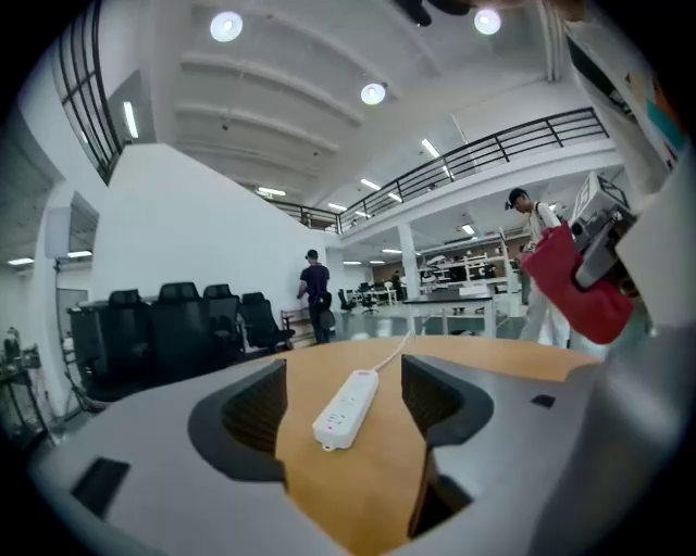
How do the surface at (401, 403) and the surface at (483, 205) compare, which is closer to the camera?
The surface at (401, 403).

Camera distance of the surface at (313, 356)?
About 53 cm.

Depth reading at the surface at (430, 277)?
About 372 cm.

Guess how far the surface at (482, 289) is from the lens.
About 122 cm.

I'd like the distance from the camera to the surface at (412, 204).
About 357 cm.

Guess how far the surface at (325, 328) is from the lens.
About 232 cm.

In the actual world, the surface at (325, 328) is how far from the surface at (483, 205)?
About 418 cm.

